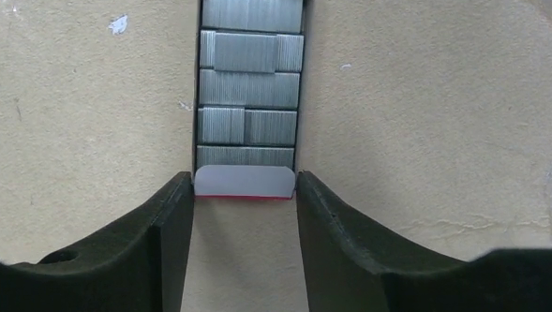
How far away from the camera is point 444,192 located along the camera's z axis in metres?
0.167

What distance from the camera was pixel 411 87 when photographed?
0.154 meters

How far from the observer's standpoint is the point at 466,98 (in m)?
0.158

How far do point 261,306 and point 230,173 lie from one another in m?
0.062

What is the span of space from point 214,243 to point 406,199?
7.8 cm

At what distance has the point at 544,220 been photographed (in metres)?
0.177

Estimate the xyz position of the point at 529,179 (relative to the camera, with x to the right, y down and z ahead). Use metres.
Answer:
(0.102, 0.009, 0.171)

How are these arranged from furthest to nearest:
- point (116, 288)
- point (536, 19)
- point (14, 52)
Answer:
point (536, 19), point (14, 52), point (116, 288)

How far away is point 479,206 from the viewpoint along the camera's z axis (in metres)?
0.171

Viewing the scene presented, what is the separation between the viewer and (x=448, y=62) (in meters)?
0.153

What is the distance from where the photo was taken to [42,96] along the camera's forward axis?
0.452 ft

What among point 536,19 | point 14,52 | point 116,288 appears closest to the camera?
point 116,288

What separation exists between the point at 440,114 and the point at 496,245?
63 mm

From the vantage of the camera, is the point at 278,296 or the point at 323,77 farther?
the point at 278,296

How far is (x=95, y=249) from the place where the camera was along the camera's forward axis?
7.5cm

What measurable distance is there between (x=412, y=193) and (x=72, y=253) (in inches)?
5.10

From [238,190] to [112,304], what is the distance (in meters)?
0.088

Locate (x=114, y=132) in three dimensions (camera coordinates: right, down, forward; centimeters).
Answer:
(-5.9, -0.9, 14.4)

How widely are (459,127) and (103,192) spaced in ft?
0.453

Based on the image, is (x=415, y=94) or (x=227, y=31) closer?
(x=227, y=31)

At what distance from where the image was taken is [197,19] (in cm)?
13.6

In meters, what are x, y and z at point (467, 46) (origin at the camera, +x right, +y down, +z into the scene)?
(0.070, -0.040, 0.152)
